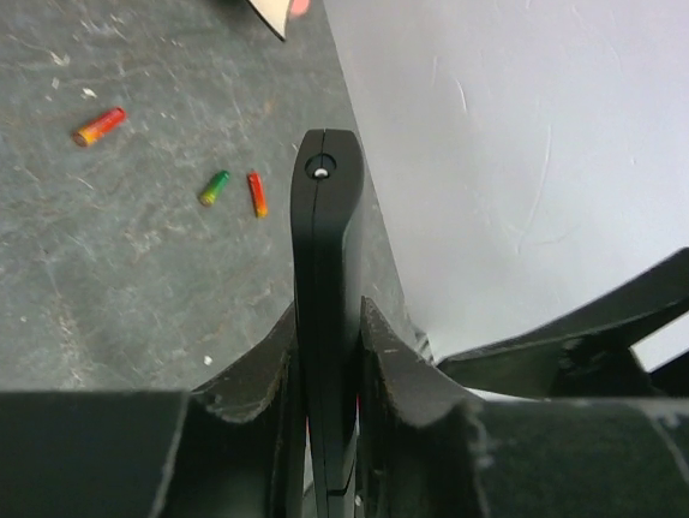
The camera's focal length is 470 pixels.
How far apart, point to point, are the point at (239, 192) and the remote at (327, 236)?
That's roughly 14.4 inches.

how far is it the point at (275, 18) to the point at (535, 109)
Best guess: 16.6 inches.

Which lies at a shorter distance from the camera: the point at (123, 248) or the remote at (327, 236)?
The remote at (327, 236) is nearer the lens.

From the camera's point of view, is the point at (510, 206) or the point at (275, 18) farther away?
The point at (510, 206) is the more distant one.

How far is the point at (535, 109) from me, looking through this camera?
27.3 inches, roughly.

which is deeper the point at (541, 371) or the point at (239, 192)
Looks like the point at (239, 192).

